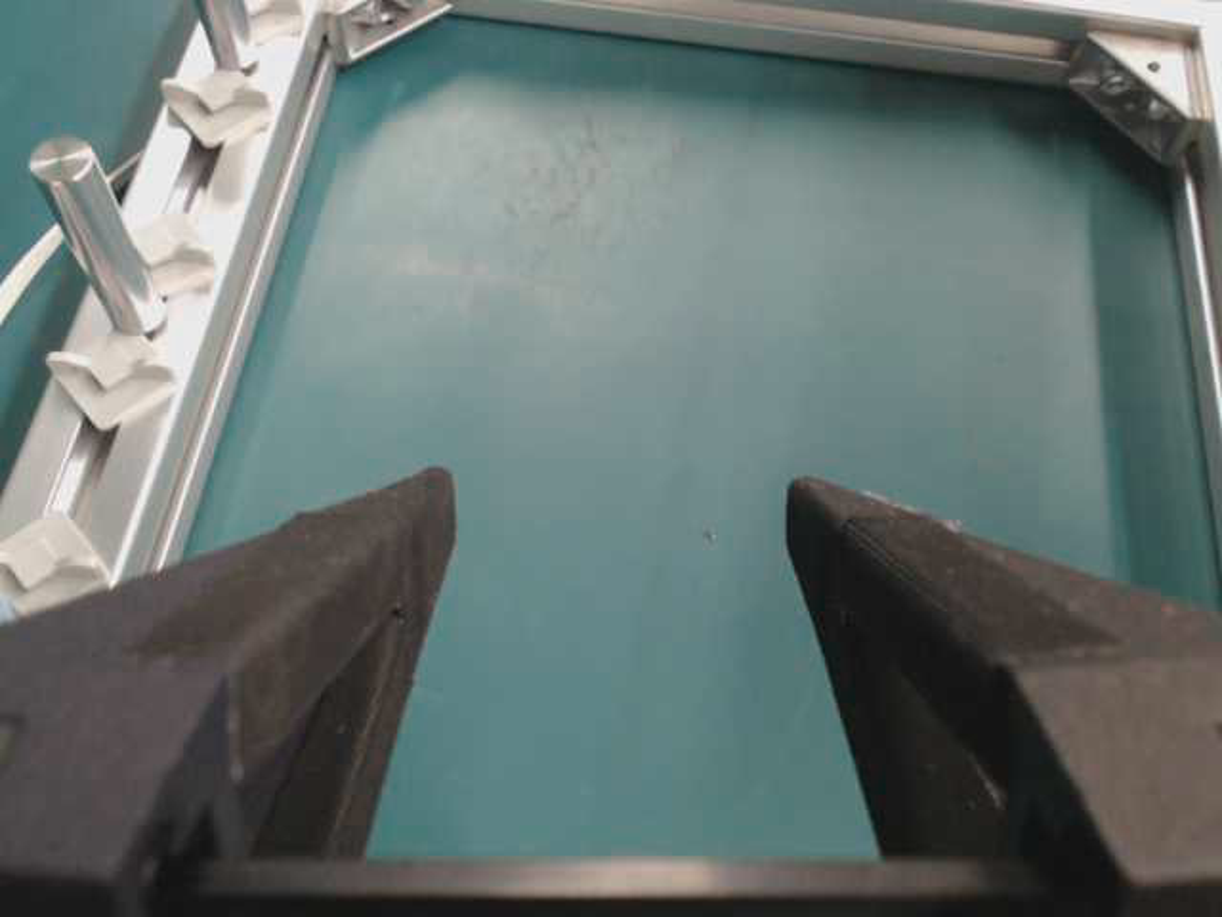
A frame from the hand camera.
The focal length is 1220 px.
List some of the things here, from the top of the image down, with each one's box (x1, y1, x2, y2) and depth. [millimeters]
aluminum frame: [0, 0, 1222, 583]; 255 mm
white plastic bracket: [162, 71, 271, 149]; 302 mm
silver metal cylinder: [31, 138, 166, 334]; 231 mm
white plastic bracket: [132, 214, 216, 298]; 281 mm
white plastic bracket: [46, 332, 176, 432]; 263 mm
white plastic bracket: [0, 514, 109, 617]; 241 mm

